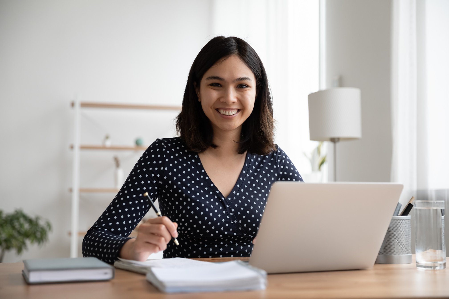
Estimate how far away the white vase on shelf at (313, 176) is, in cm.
343.4
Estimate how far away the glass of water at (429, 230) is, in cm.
99.4
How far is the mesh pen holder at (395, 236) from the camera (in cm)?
109.9
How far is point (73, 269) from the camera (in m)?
0.799
